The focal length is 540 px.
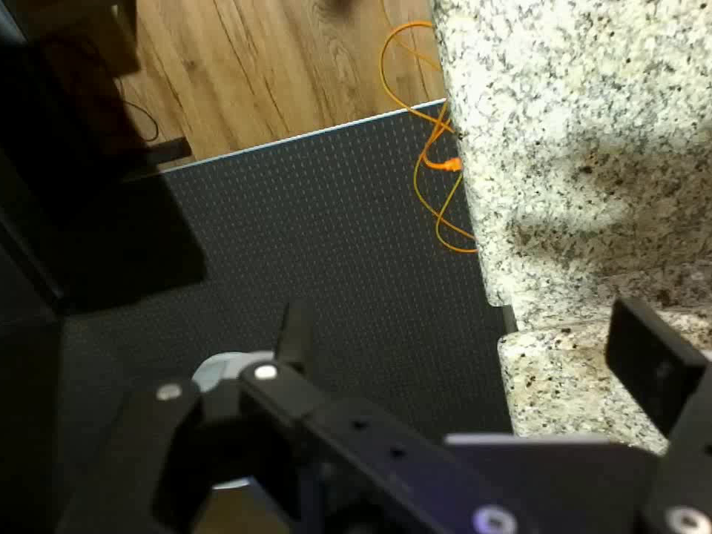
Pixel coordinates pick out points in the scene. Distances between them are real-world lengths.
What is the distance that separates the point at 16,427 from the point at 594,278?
2.575 meters

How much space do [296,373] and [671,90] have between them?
593 mm

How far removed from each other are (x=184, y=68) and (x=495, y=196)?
1.173m

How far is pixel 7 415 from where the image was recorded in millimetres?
2364

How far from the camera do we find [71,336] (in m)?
2.070

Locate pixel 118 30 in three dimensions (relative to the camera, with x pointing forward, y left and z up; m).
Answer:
(1.475, 0.639, 0.636)

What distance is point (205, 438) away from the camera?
0.363 ft

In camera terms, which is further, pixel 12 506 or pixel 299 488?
pixel 12 506

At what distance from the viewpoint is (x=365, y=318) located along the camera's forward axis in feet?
6.168

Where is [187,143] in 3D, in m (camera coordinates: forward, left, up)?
(1.625, 0.501, 0.368)

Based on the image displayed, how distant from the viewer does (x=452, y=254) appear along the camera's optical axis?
1698 mm

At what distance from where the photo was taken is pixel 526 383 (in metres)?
0.646

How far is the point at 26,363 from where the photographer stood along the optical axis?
2.174 m

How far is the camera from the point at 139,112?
1590mm

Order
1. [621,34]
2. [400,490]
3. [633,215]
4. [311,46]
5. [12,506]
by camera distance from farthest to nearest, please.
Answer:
[12,506]
[311,46]
[633,215]
[621,34]
[400,490]

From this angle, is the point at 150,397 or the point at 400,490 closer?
the point at 400,490

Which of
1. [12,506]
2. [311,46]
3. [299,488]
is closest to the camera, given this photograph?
[299,488]

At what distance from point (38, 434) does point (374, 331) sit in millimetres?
1635

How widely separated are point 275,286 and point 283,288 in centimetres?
2.8

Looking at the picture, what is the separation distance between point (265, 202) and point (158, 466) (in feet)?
5.314

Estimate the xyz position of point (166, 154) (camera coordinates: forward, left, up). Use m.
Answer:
(1.651, 0.572, 0.340)

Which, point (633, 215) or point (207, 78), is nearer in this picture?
point (633, 215)

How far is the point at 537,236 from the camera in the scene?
2.175ft
